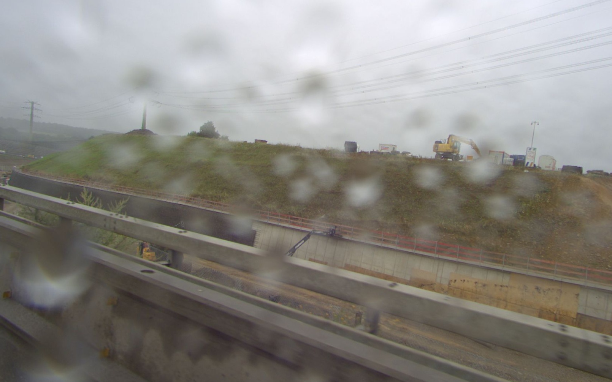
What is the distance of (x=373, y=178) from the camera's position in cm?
5327

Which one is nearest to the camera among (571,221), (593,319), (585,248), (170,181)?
(593,319)

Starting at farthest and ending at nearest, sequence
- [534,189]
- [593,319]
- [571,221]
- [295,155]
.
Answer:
[295,155] > [534,189] > [571,221] > [593,319]

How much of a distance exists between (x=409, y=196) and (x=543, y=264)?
1748 centimetres

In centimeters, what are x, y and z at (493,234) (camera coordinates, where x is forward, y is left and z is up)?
(3732, -1905, -431)

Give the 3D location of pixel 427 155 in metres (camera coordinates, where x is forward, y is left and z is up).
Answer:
(57.37, -18.78, 5.25)

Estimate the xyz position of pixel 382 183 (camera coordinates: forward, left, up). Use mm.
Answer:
(51302, -10570, 997)

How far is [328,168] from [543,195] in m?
29.8

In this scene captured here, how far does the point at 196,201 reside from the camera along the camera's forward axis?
58.9 meters

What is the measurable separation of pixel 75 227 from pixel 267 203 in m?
50.8

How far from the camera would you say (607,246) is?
32.5 metres

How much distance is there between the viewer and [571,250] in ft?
108

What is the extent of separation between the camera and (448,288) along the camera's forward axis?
1363 inches

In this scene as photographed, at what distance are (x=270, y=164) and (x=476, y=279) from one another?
42.2 meters

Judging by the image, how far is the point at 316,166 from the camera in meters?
61.0

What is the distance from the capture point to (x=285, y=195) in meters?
55.8

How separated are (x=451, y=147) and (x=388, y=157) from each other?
995cm

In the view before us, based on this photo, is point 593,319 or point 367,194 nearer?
point 593,319

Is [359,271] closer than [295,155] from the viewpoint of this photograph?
Yes

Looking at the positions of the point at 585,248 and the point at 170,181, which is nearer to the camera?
the point at 585,248

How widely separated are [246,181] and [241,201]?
275 inches

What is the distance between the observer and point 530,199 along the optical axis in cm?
4031

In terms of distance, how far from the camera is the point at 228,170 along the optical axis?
70.9 m
